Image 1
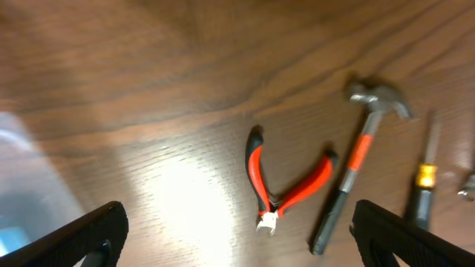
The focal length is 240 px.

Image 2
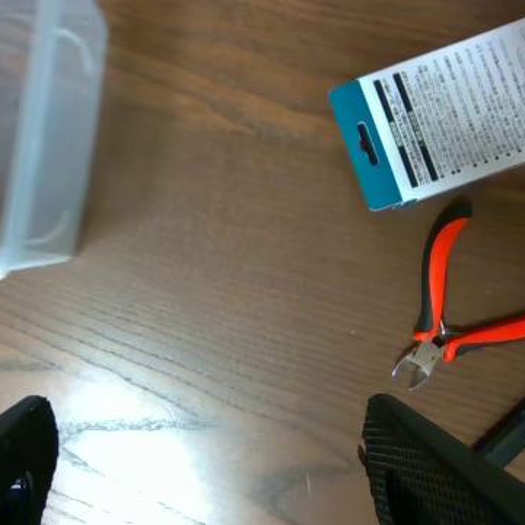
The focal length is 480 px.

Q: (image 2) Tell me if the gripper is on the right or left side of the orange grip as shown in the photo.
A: left
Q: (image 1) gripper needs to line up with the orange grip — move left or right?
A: right
